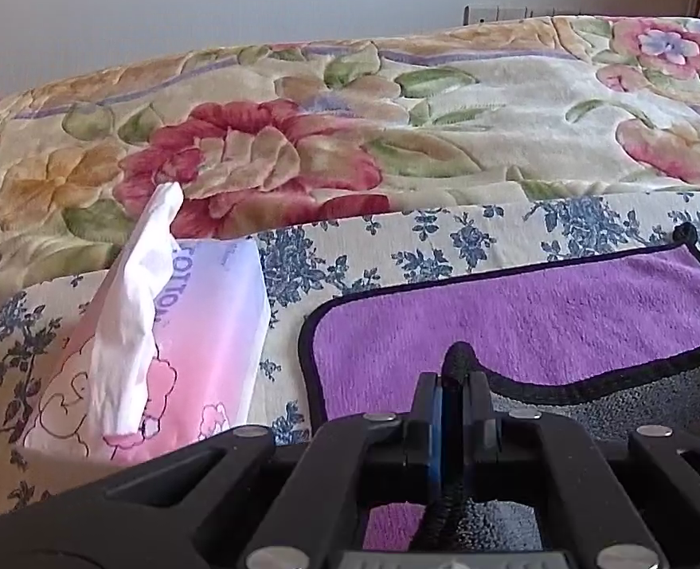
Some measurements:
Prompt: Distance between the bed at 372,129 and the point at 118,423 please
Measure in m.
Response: 0.449 meters

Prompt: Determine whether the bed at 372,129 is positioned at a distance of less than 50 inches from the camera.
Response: yes

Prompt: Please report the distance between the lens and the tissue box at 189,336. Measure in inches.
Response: 10.7 inches

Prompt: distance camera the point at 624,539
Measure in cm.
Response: 6.0 centimeters

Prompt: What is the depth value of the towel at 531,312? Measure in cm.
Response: 34.5 centimeters

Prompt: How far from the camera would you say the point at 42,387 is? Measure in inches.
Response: 12.9 inches

